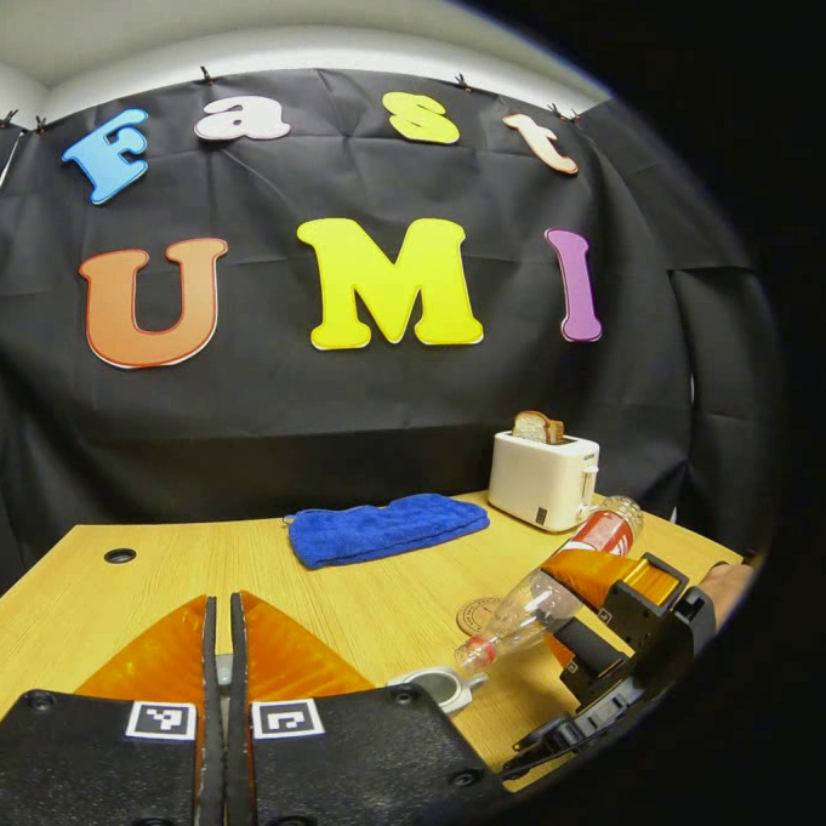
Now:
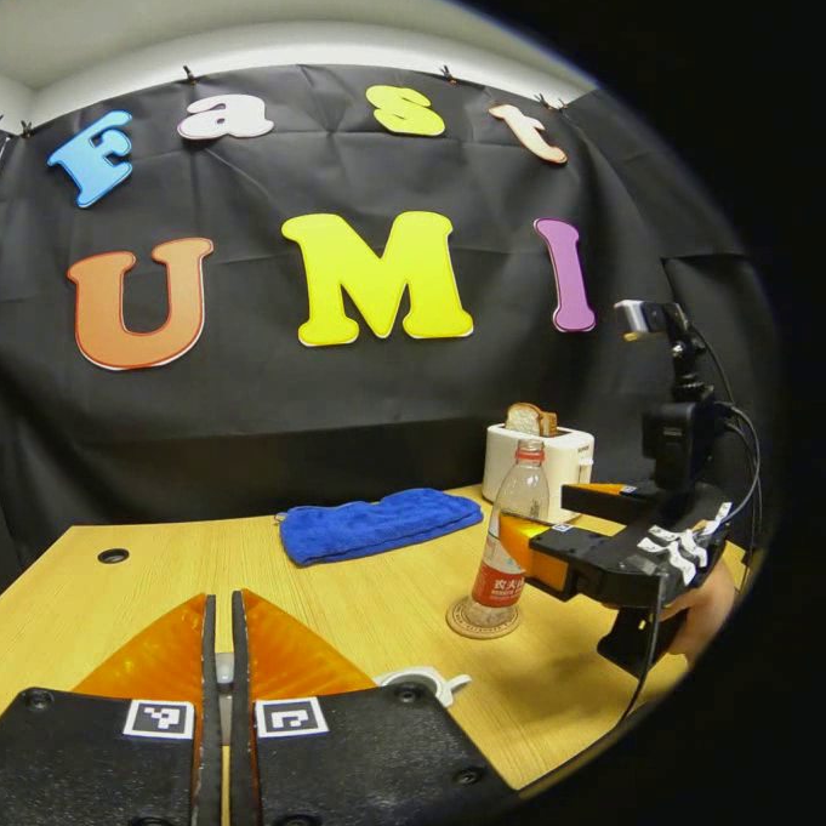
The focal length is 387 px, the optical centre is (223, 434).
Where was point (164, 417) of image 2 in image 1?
[174, 417]
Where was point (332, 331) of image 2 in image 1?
[345, 335]
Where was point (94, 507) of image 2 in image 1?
[99, 506]
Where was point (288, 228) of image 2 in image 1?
[303, 231]
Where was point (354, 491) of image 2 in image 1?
[363, 495]
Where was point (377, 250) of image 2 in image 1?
[391, 256]
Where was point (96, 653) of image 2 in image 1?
[100, 654]
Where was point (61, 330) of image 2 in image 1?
[71, 326]
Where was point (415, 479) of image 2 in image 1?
[423, 484]
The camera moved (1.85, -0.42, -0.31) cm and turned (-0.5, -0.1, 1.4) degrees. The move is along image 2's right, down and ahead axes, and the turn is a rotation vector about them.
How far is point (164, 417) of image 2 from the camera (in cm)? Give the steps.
Match in image 1: (174, 417)
Lens distortion: small
Corrected for the turn = (174, 417) rotated by (0.5, 0.1, -1.4) degrees = (174, 415)
Shift in x = 174 - 164 = 10 px
Pixels from centre = 174 - 223 = -49 px
Depth = (focal length × move right - pixels from centre × move ahead) / shift = (387 × 1.85 - (-49) × (-0.31)) / 10 = (715.95 - 15.19) / 10 = 700.76 / 10 = 70.1 cm
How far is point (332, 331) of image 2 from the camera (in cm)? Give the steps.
Match in image 1: (345, 335)
Lens distortion: too large to triangulate
Depth ≈ 64.2 cm
